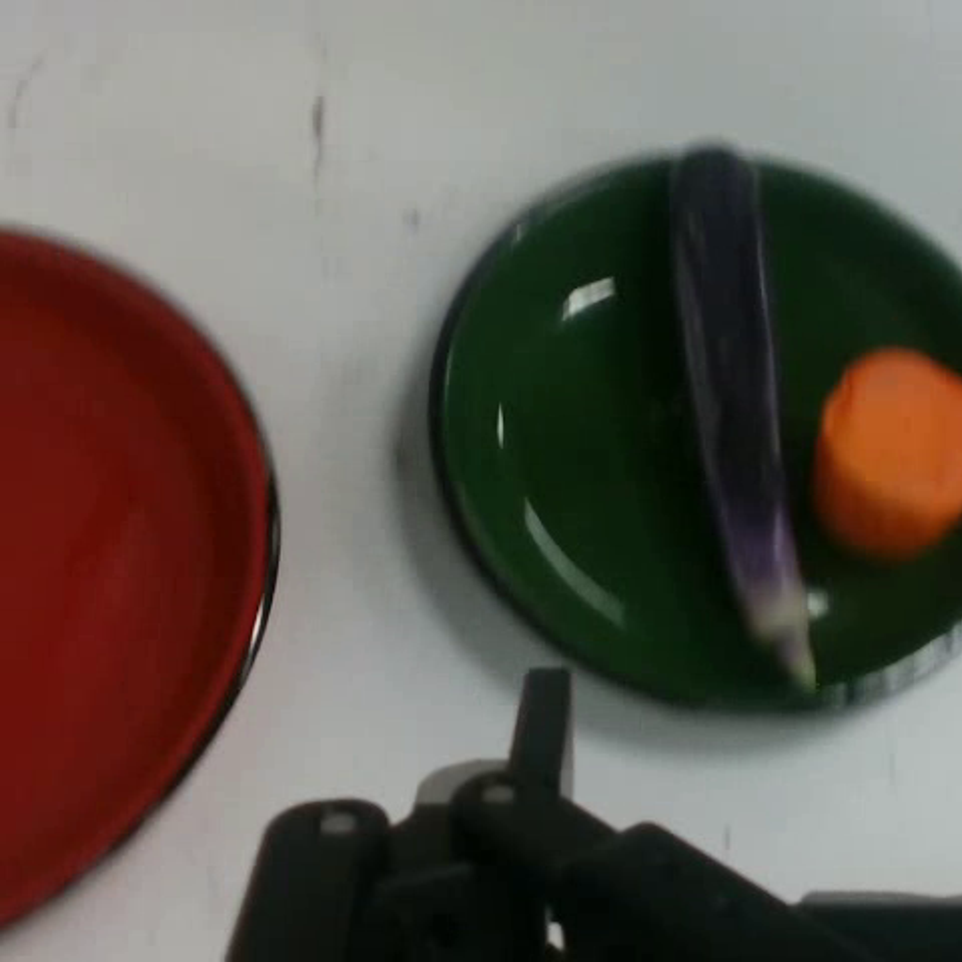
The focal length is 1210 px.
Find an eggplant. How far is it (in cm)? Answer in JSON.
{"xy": [714, 199], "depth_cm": 45.6}
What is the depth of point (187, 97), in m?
0.489
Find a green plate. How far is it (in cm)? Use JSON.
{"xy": [558, 415], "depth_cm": 44.8}
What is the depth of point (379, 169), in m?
0.488
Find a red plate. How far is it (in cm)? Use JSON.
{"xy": [135, 479], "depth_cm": 41.0}
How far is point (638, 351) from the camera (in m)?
0.465
